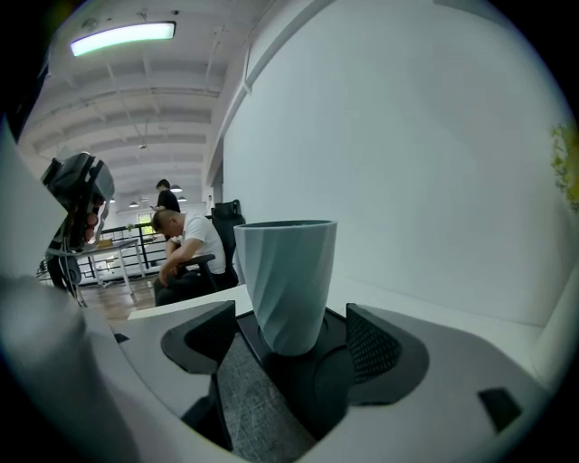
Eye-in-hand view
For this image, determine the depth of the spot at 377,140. 26.7 centimetres
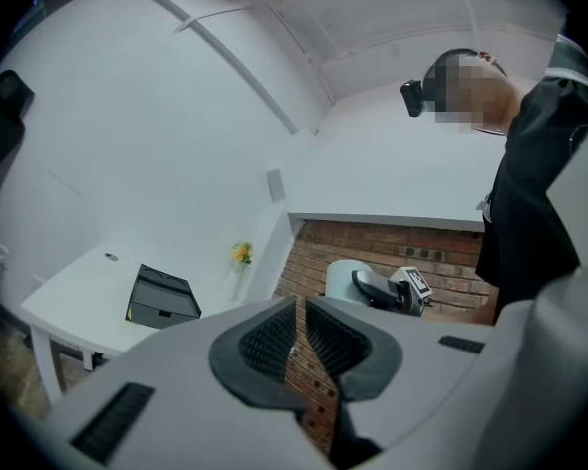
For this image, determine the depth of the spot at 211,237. 82.1 centimetres
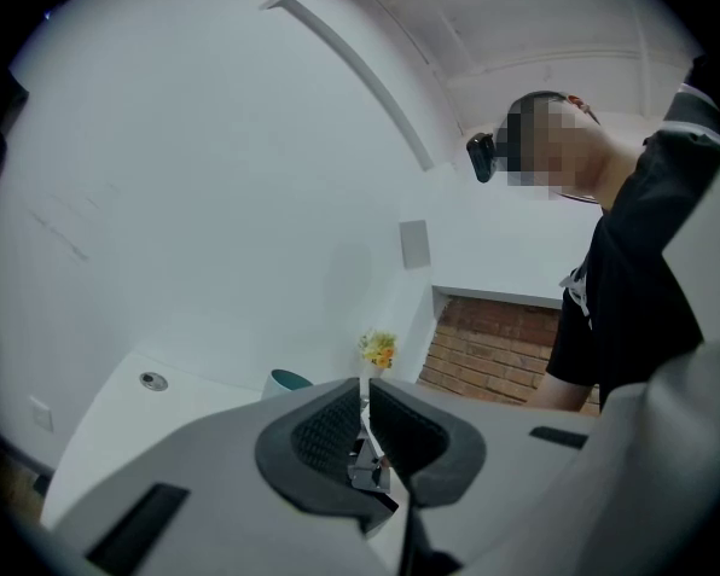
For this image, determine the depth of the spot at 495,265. 64.3 centimetres
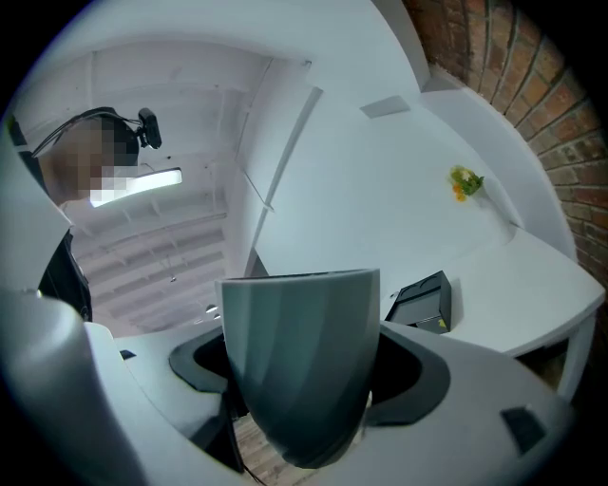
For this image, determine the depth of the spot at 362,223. 87.2 centimetres
